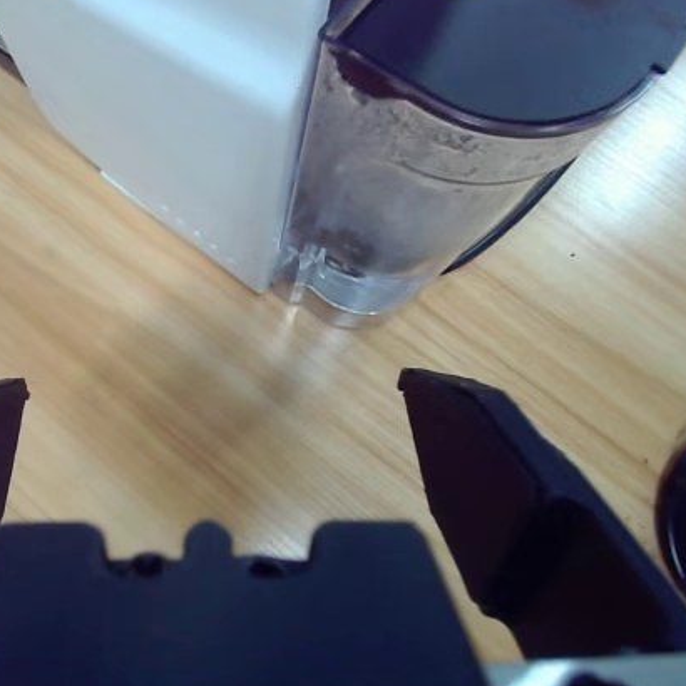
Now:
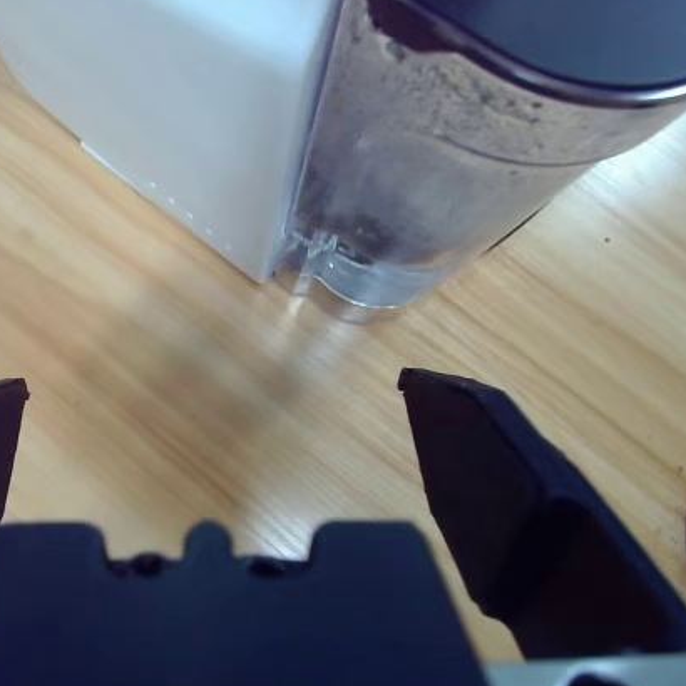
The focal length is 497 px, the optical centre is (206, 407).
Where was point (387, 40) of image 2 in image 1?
[352, 90]
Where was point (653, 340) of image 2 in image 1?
[617, 345]
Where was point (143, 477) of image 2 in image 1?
[153, 468]
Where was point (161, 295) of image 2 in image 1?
[171, 305]
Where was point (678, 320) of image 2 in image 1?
[640, 327]
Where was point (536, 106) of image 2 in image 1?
[468, 138]
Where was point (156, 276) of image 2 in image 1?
[166, 288]
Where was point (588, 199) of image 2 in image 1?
[554, 219]
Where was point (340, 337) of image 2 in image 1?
[333, 342]
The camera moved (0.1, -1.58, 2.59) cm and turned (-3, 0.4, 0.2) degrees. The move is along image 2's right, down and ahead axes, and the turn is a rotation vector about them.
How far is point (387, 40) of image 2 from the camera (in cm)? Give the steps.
Match in image 1: (352, 90)
Lens distortion: small
Corrected for the turn = (352, 90) rotated by (3, -0.4, -0.2) degrees = (352, 52)
Parallax in x = 352 − 387 = -35 px
Pixels from centre = 352 − 206 = 146 px
Depth = (focal length × move right − pixels from centre × move ahead) / parallax = (497 × 0.1 − 146 × 2.59) / (-35) = (49.7 − 378.14) / (-35) = -328.44 / (-35) = 9.4 cm
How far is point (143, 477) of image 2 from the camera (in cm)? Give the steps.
Match in image 1: (153, 468)
Lens distortion: small
Corrected for the turn = (153, 468) rotated by (3, -0.4, -0.2) degrees = (150, 442)
Parallax in y = 442 − 477 = -35 px
Pixels from centre = 442 − 407 = 35 px
Depth = (focal length × move down − pixels from centre × move ahead) / parallax = (497 × (-1.58) − 35 × 2.59) / (-35) = (-785.26 − 90.65) / (-35) = -875.91 / (-35) = 25.0 cm
